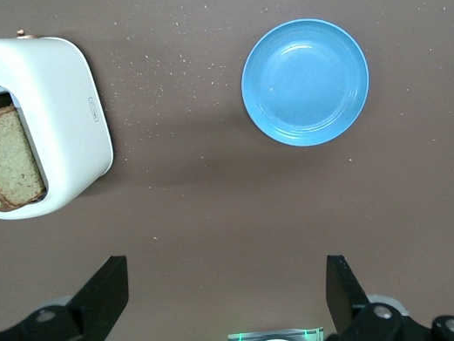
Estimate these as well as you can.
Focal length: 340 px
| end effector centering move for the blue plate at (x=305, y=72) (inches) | 3.9 to the right / 5.0 up |
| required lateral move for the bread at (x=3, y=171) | left |
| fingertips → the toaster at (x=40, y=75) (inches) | 14.1 |
